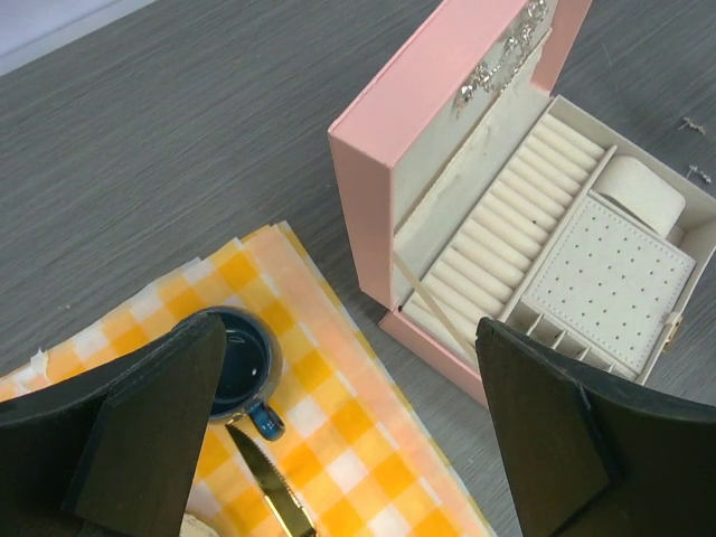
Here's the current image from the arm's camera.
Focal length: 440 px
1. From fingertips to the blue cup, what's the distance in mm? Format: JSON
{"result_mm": 224}
